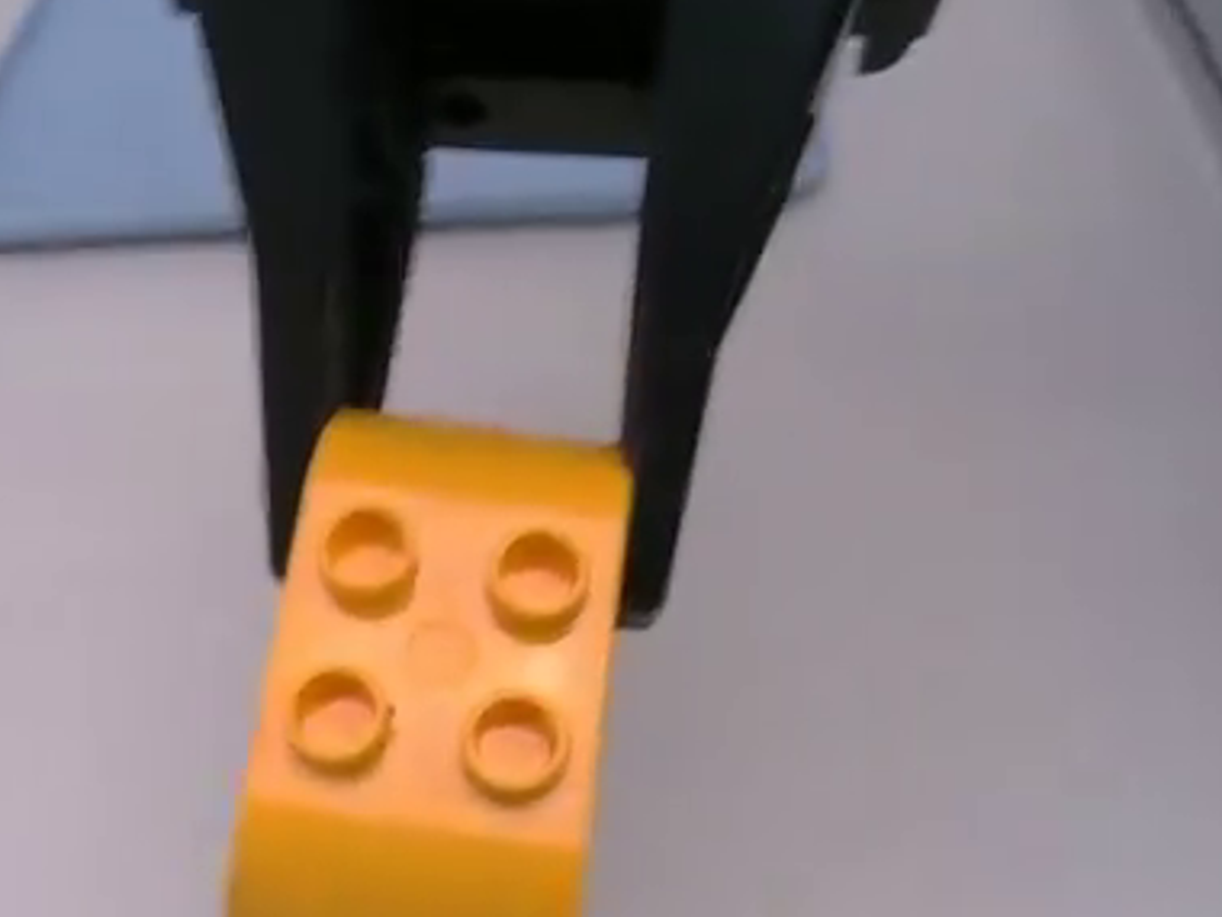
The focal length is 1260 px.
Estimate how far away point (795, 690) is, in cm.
36.6
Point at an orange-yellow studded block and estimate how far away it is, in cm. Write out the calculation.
Position in the image: (426, 748)
Edge pixels: (264, 696), (598, 748)
Size in the image = √((598 − 264)² + (748 − 696)²) = 338 px
Real size ≈ 3.1 cm
Depth = focal length × real size / size in the image = 1260 × 3.1 / 338 = 11.6 cm
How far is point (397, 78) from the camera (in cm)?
15.4
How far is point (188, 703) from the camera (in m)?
0.39
